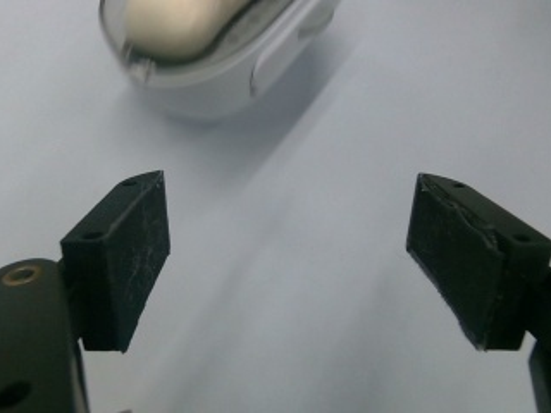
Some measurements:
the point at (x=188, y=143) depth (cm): 20.4
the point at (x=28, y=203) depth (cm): 18.4
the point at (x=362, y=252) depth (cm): 19.3
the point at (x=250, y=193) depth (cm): 19.8
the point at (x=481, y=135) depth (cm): 22.4
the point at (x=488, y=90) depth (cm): 23.6
